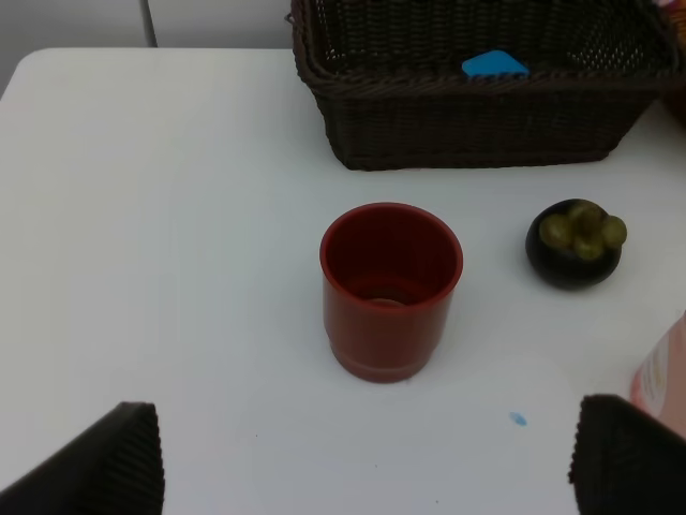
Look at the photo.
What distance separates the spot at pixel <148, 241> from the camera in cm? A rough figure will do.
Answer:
48
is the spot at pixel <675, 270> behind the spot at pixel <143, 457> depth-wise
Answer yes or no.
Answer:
yes
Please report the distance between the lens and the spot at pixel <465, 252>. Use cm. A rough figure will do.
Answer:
48
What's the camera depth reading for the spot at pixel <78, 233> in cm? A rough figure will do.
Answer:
48
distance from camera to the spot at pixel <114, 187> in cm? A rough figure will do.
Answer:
51
